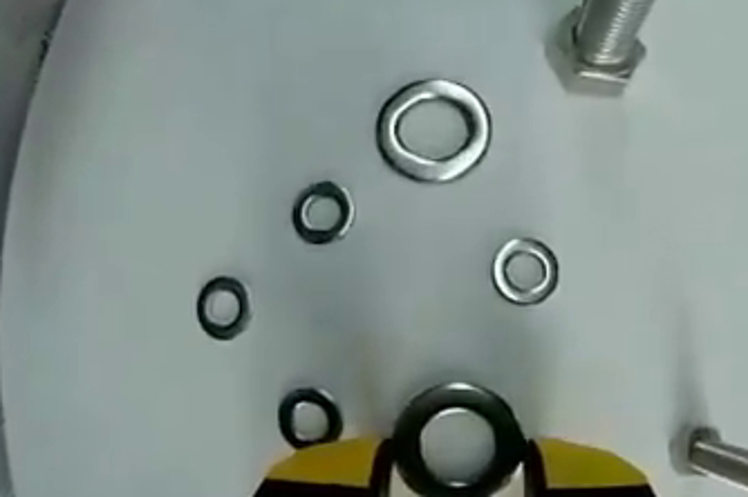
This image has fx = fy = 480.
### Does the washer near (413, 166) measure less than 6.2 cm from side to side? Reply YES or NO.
YES

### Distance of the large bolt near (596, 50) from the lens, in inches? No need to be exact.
Approximately 5 in

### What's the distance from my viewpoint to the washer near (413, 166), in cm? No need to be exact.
Approximately 14 cm

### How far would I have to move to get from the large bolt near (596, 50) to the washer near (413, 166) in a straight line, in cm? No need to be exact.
Approximately 7 cm

